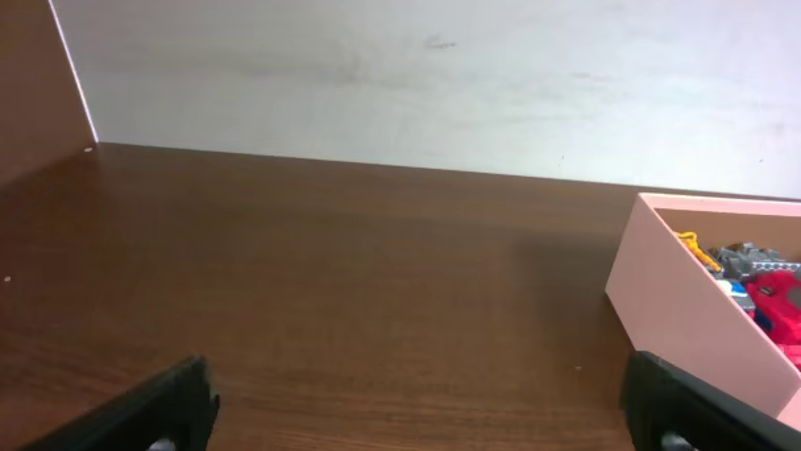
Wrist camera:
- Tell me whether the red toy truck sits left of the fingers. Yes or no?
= no
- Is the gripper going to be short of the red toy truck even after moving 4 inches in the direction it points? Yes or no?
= yes
